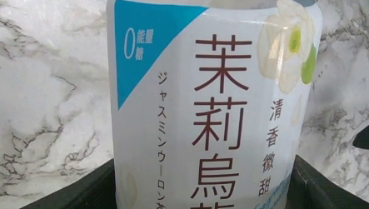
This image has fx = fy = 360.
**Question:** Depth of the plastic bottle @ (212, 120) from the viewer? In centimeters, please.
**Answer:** Roughly 8.7 cm.

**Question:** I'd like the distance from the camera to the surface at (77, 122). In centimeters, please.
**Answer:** Roughly 25.2 cm.

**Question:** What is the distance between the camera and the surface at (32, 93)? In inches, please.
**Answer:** Roughly 9.1 in.

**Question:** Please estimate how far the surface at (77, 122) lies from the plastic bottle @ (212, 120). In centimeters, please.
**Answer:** Roughly 18.3 cm.

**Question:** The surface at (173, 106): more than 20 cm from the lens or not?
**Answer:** No.

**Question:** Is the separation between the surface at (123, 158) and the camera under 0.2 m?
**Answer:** Yes.

